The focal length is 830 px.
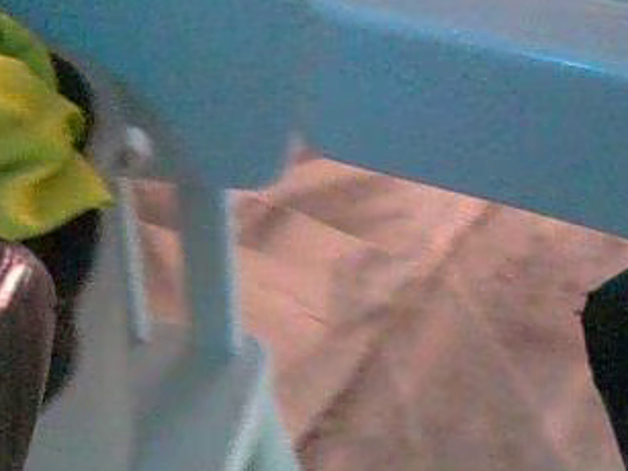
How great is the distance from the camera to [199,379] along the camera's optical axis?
0.712m

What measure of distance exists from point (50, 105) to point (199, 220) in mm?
271

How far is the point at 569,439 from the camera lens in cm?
101.6

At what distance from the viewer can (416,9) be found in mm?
207

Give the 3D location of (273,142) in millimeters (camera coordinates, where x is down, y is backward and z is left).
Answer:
(-66, -598, 30)

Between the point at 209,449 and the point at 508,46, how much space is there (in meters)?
0.522

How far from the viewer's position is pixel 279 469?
0.827 m

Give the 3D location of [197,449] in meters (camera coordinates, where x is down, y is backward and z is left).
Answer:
(0.170, -0.654, 0.093)

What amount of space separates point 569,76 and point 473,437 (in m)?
0.885

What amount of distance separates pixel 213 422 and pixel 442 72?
0.524 m

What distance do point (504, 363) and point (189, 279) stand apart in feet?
1.845

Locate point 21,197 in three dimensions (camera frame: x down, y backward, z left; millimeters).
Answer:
(-17, -374, 135)

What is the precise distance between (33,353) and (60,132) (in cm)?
32.5

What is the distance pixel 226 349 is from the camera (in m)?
0.733

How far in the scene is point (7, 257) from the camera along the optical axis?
90 millimetres

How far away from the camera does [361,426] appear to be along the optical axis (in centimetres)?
103.7

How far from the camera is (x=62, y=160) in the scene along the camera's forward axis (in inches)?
15.64

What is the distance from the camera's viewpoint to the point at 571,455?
99.8cm
